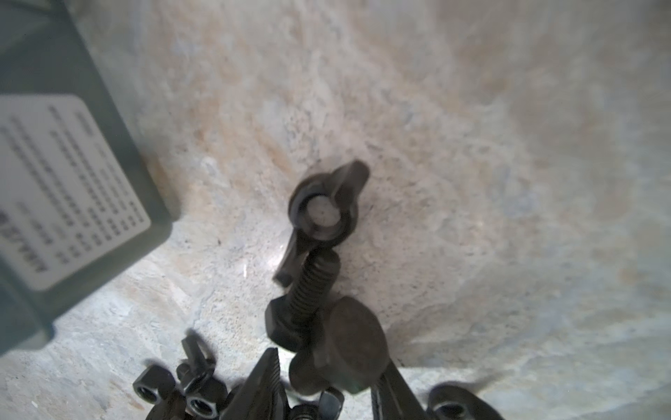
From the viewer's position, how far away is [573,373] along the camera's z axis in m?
0.081

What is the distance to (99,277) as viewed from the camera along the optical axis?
62 mm

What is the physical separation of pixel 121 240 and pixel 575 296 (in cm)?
13.4

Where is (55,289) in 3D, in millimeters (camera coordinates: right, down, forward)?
(-61, 14, 52)

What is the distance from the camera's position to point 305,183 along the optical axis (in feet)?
0.242

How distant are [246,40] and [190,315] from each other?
111mm

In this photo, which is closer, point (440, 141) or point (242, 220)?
point (440, 141)

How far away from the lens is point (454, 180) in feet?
0.211

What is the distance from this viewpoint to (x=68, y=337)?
0.151m

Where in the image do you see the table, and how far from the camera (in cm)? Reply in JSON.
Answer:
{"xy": [472, 181], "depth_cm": 6.3}

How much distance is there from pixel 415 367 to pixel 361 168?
0.080 m

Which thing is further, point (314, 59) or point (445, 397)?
point (445, 397)

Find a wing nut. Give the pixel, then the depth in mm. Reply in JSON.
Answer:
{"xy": [323, 215], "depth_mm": 74}

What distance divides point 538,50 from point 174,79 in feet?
0.304

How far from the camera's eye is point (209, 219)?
0.287ft

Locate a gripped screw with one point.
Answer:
(349, 342)

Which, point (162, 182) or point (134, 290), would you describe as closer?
point (162, 182)

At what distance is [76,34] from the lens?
2.59 inches

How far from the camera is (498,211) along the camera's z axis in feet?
0.213

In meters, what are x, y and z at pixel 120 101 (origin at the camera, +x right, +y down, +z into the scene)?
(-0.066, -0.036, 0.075)
